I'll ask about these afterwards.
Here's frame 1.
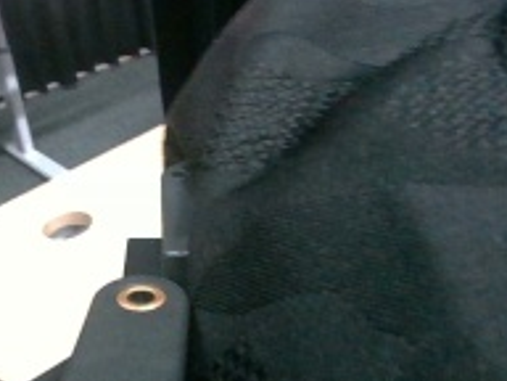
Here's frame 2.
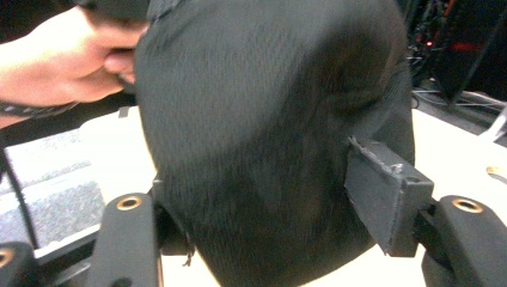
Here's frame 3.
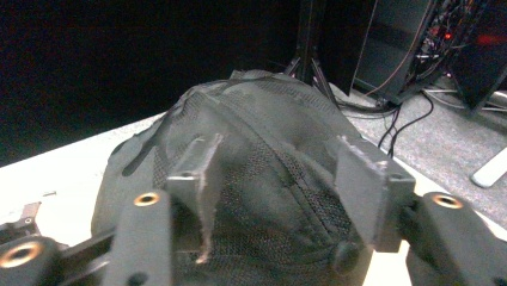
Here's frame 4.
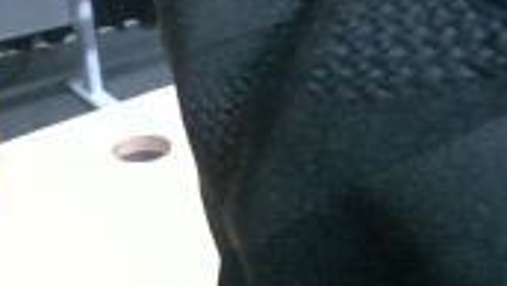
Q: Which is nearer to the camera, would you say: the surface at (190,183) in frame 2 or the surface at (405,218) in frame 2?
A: surface at (405,218) in frame 2
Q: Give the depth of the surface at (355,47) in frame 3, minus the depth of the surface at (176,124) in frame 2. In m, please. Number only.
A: 1.18
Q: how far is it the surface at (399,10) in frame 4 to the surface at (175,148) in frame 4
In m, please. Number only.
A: 0.48
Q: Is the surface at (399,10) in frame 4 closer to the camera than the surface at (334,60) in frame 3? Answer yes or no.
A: Yes
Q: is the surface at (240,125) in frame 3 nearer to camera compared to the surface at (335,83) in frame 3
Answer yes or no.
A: Yes
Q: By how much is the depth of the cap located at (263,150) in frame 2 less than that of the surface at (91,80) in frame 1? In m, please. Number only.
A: 2.47
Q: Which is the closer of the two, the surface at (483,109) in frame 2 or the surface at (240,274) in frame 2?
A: surface at (240,274) in frame 2
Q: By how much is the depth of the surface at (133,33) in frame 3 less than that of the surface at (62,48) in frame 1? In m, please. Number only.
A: 1.46
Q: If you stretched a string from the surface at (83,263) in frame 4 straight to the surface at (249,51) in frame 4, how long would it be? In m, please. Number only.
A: 0.36
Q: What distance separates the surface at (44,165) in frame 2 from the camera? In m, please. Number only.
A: 1.27
